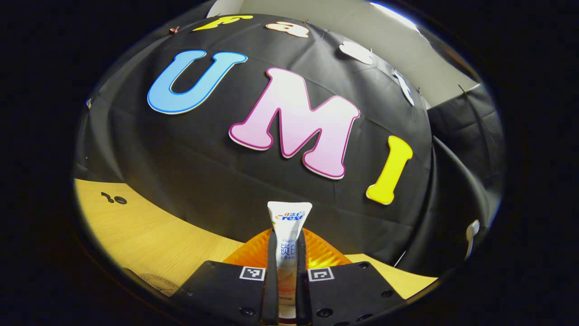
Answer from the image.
[request] How far does the camera sit from point <339, 243>?
[reply] 0.436 meters.
[request] How far does the camera sit from point <287, 193>?
[reply] 0.388 meters.
[request] How far does the camera sit from point <198, 156>?
[reply] 0.338 meters.
